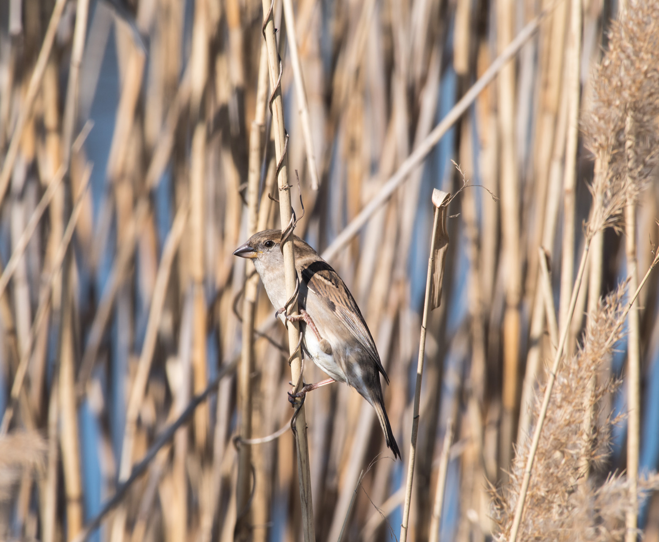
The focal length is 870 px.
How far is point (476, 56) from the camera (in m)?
0.504
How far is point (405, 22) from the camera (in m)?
0.507
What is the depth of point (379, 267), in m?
0.505
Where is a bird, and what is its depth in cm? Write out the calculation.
Pixel: (322, 320)
Edges: (263, 231), (399, 457)
Apparent size = √((399 - 263)² + (457 - 231)²) = 264 px
Real size ≈ 13.5 cm
Distance = focal length × real size / apparent size = 870 × 13.5 / 264 = 44.5 cm
